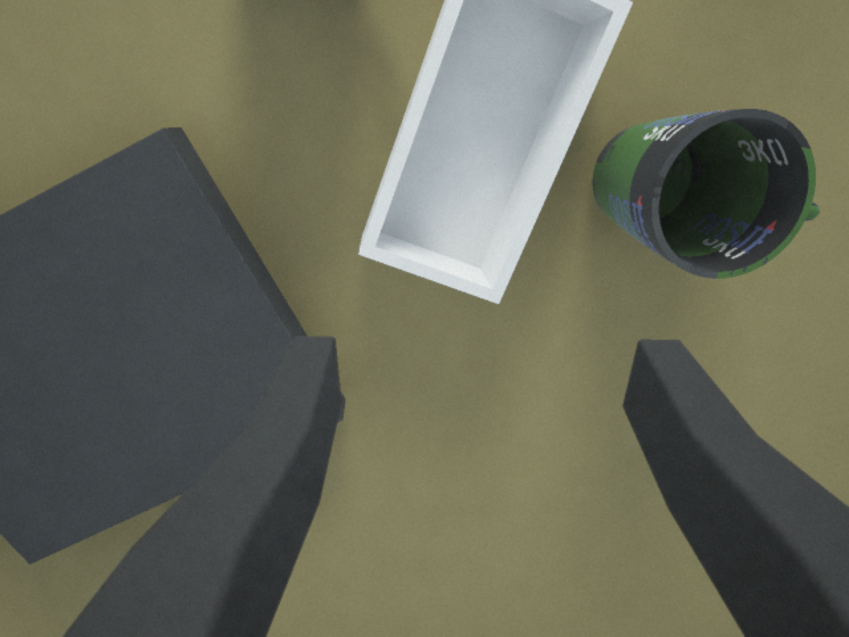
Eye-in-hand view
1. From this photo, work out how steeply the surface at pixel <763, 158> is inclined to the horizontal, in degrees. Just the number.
87
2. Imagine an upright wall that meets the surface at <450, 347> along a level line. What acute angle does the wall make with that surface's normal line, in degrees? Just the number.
0
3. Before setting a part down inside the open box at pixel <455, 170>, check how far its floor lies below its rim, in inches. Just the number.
1.8
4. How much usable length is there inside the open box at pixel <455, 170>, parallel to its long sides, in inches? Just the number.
6.1
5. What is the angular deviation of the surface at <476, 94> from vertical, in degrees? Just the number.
90
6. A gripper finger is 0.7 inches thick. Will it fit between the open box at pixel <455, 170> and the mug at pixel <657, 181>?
yes
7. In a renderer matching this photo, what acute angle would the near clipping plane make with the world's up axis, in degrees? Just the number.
70
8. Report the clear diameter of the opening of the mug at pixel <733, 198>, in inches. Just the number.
2.9
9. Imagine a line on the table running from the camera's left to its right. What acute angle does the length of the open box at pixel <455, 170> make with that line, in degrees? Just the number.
69
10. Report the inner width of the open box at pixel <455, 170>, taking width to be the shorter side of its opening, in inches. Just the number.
2.9
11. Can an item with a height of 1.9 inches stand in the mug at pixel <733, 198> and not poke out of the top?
yes
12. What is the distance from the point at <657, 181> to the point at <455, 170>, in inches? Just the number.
5.0
